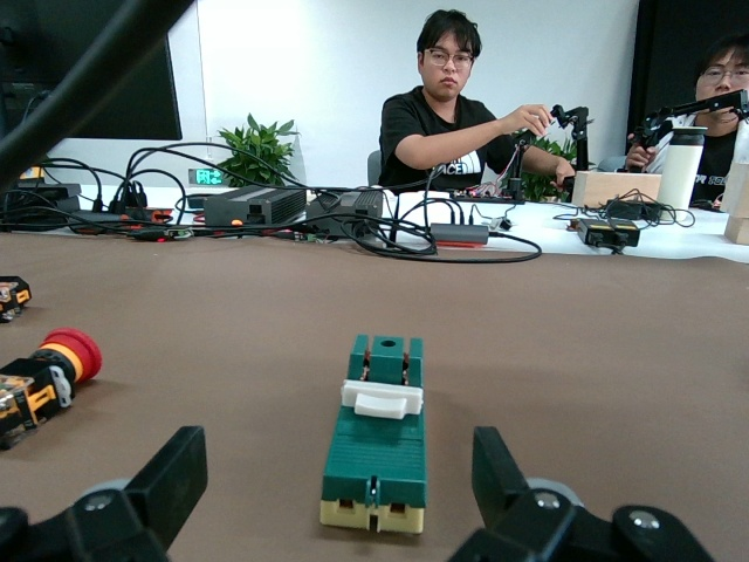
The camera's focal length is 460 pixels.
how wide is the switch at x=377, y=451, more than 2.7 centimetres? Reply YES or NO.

YES

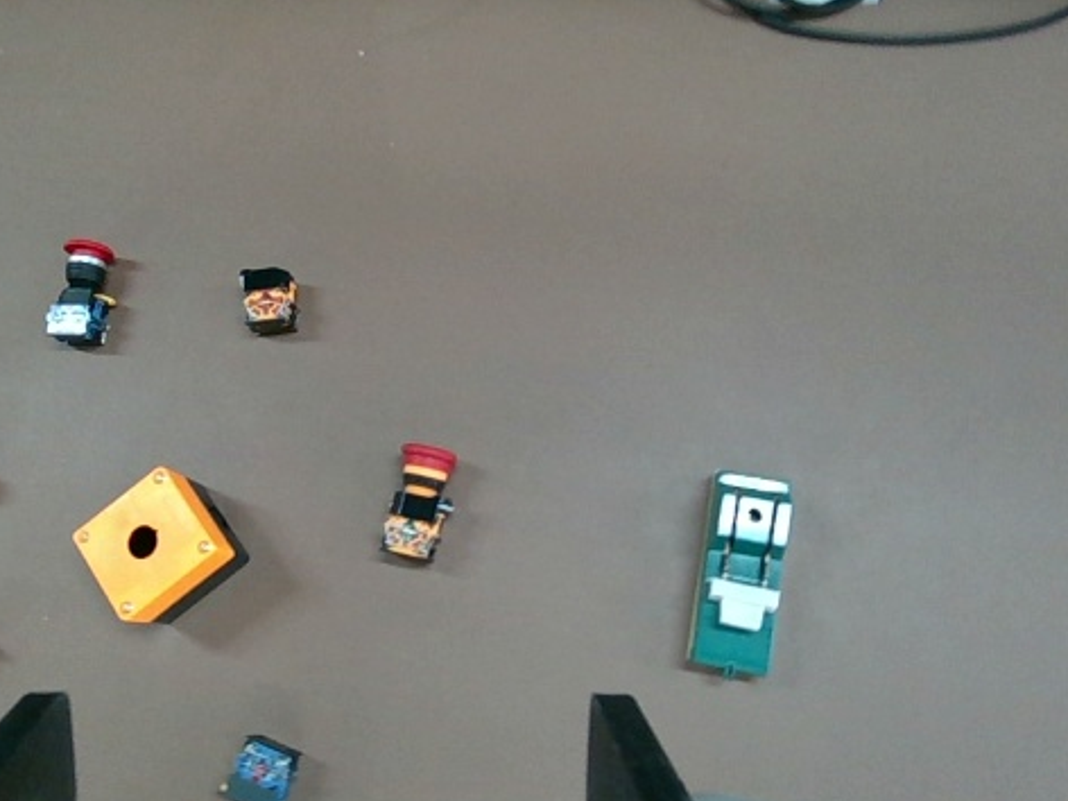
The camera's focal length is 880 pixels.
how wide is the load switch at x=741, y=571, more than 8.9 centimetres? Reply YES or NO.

NO

